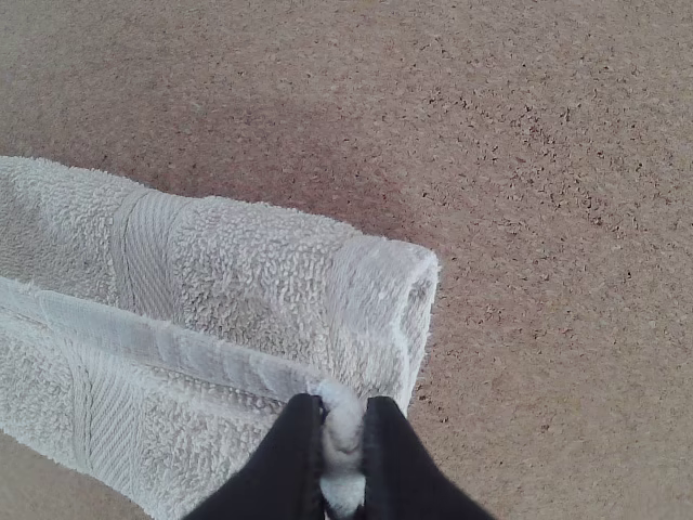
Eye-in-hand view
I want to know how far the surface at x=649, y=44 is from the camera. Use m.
0.143
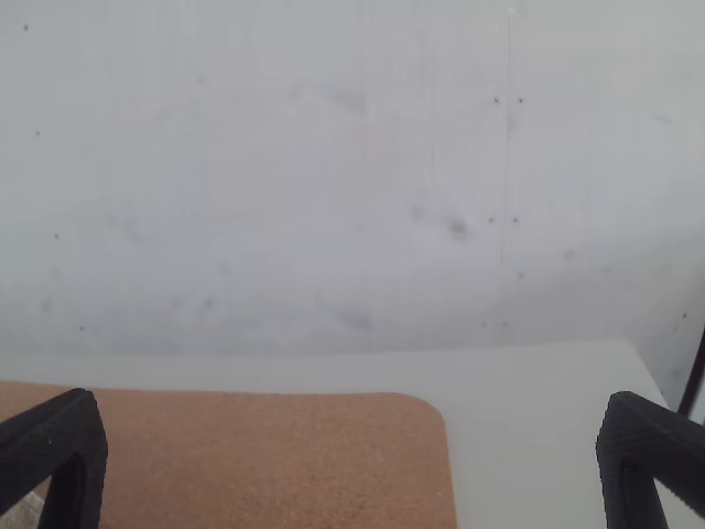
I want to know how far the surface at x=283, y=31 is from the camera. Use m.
0.650
